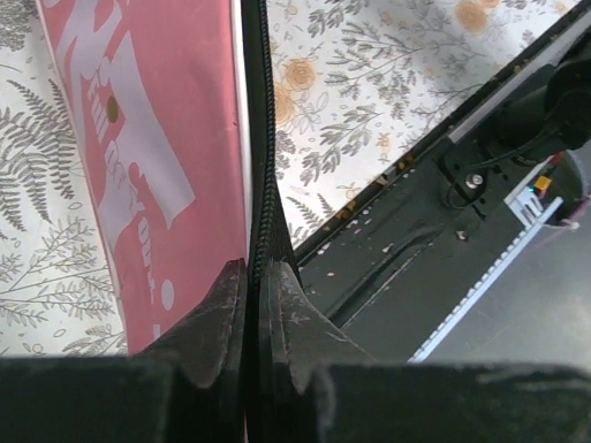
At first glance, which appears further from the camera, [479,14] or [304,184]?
[479,14]

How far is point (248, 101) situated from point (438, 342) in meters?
0.353

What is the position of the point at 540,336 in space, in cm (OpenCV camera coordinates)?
(22.9, 10.7, 47.6)

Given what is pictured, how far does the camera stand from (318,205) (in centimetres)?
42.1

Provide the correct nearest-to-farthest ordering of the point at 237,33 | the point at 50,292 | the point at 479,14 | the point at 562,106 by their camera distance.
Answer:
the point at 237,33 → the point at 50,292 → the point at 562,106 → the point at 479,14

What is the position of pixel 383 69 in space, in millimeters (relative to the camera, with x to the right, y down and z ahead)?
(82, -145, 473)

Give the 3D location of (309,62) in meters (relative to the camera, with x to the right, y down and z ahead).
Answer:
(0.012, -0.143, 0.444)

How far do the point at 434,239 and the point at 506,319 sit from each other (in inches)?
3.97

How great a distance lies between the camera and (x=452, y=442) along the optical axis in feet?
0.104

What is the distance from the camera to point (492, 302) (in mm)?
463

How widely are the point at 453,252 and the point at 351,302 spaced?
0.112 metres

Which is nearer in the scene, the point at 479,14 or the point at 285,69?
the point at 285,69

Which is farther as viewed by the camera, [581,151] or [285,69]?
[581,151]

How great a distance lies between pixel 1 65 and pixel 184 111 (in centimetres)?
26.9

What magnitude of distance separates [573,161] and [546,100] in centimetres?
14.0

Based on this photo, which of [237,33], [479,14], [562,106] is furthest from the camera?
[479,14]

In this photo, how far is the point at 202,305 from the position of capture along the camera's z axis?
104 millimetres

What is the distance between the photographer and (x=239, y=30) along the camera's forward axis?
5.64 inches

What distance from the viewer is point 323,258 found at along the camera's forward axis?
1.351 ft

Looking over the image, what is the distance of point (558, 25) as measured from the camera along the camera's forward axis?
57.6 cm

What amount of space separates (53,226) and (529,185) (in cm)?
44.2

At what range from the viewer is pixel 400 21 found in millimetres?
492

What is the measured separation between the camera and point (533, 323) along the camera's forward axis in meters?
0.476
